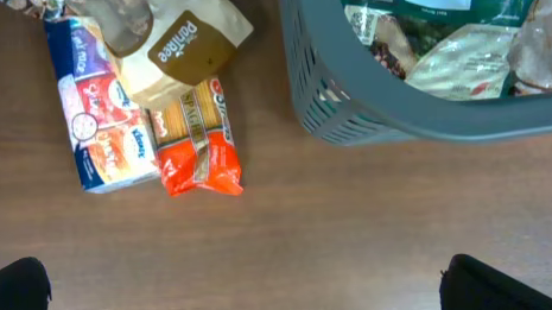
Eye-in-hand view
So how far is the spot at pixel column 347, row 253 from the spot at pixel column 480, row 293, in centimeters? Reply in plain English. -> Between the spot at pixel column 347, row 253 and the spot at pixel column 480, row 293, the distance is 35.4 centimeters.
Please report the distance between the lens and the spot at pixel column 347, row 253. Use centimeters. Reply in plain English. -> The camera sees the spot at pixel column 347, row 253 at a depth of 42.9 centimeters.
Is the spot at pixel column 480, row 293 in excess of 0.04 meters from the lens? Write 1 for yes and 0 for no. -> 1
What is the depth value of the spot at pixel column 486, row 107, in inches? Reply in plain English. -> In camera coordinates, the spot at pixel column 486, row 107 has a depth of 7.1 inches.
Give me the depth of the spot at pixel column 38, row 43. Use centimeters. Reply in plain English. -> The distance from the camera to the spot at pixel column 38, row 43 is 42.3 centimeters.
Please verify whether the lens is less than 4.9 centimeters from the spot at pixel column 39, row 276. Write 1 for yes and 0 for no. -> 0
